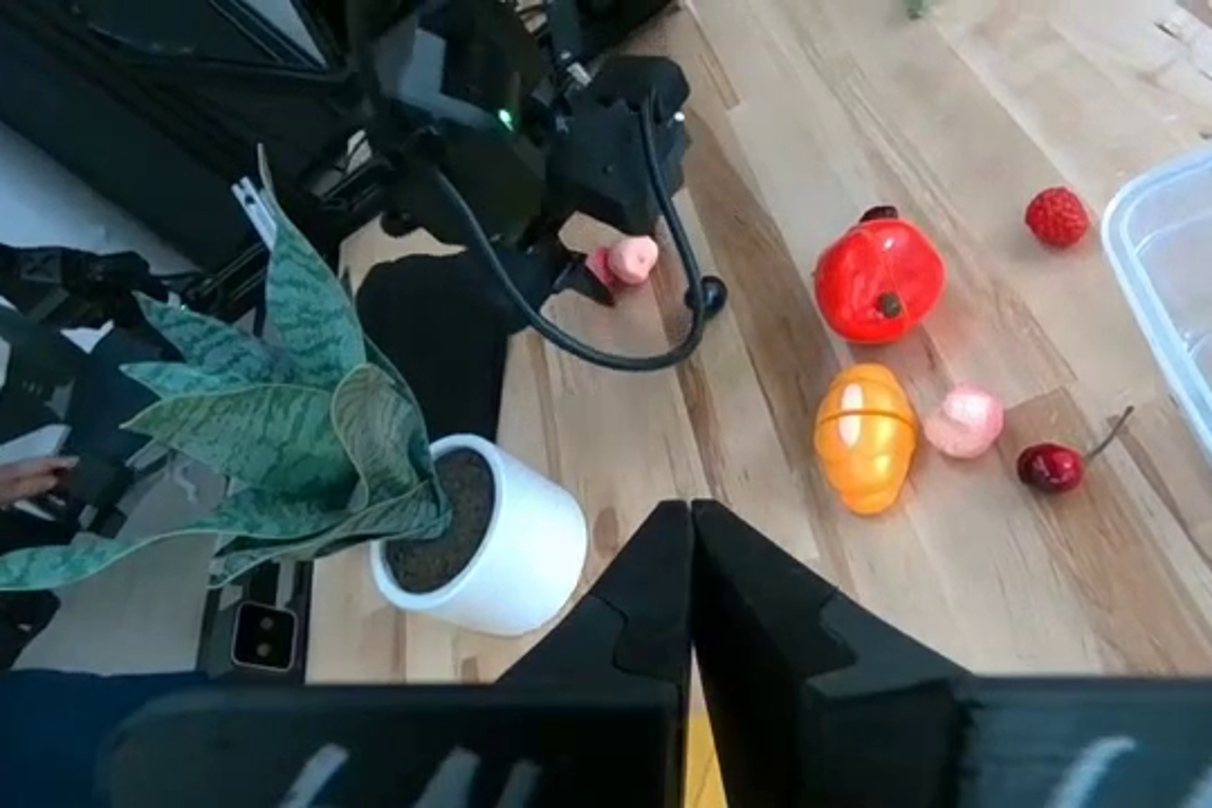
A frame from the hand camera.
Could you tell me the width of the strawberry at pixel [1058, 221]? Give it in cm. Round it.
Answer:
Close to 3 centimeters.
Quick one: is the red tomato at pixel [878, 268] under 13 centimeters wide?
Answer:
Yes.
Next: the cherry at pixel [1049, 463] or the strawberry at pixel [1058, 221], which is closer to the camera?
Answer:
The cherry, it seems.
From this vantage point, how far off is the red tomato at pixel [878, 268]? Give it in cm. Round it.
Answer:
Roughly 34 centimeters.
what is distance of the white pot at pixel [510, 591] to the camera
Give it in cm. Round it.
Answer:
Estimated at 38 centimeters.
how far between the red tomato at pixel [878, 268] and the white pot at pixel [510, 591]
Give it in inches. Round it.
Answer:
10 inches or so.
